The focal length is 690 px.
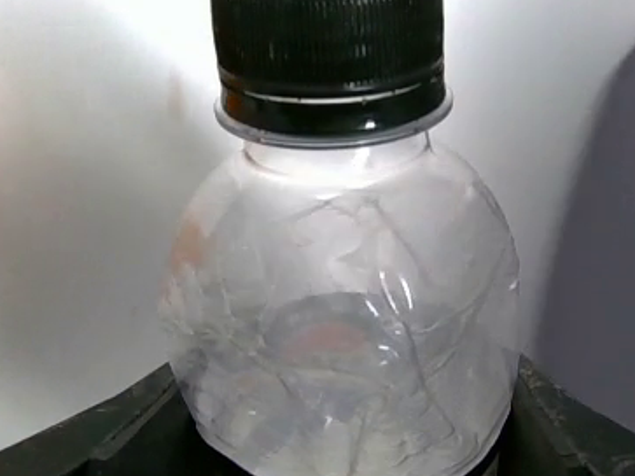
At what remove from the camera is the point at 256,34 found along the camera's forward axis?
0.086m

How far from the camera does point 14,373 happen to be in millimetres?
246

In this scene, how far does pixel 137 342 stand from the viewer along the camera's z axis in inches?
9.83

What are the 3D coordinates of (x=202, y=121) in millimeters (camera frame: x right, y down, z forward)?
(-38, -38, 235)

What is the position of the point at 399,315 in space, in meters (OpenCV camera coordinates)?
(0.011, 0.010, 0.086)

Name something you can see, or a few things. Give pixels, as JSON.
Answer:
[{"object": "clear bottle", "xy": [343, 331]}]

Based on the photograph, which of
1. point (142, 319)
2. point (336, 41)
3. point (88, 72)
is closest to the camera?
point (336, 41)

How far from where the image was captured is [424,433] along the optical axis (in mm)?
90

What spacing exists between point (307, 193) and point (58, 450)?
0.046 metres

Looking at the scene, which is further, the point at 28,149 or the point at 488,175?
the point at 488,175

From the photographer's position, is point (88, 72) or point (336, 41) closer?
point (336, 41)

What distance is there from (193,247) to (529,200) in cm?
19.0

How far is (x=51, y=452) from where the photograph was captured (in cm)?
8.9

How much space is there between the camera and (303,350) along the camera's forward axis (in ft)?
0.288

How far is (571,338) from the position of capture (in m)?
0.245

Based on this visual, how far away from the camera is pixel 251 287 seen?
9.1 cm

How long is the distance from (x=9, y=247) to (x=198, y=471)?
0.475 feet
